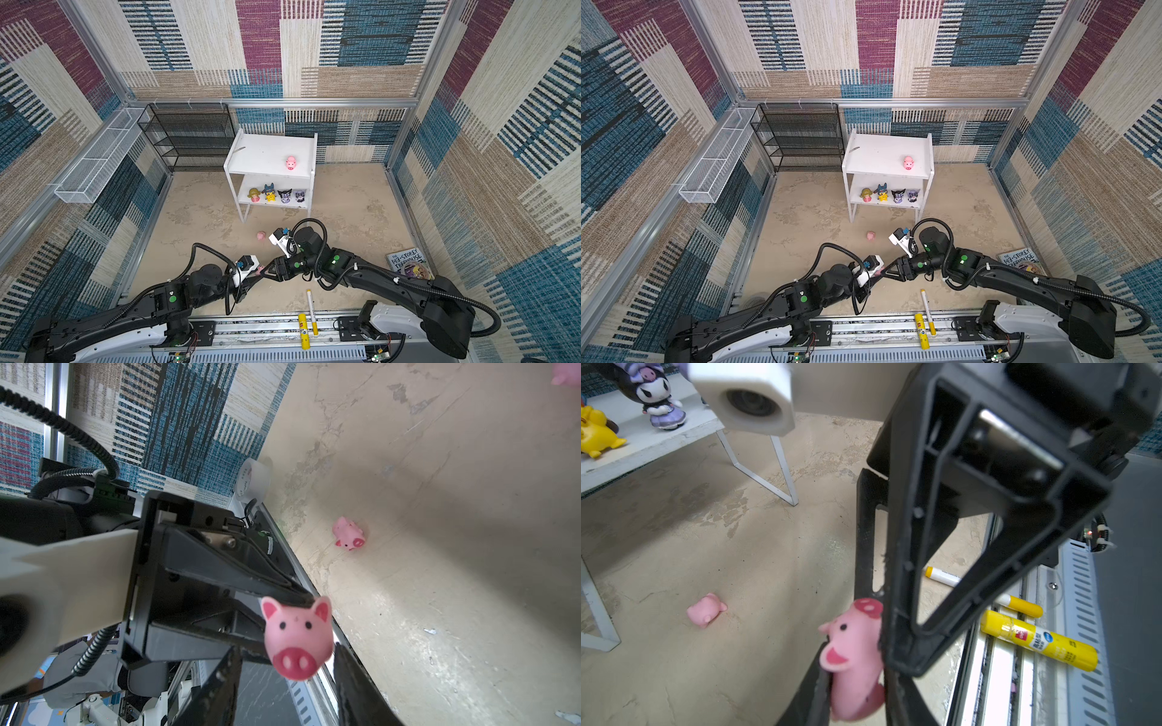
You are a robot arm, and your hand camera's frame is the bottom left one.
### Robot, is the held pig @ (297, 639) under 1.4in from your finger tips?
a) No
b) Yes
b

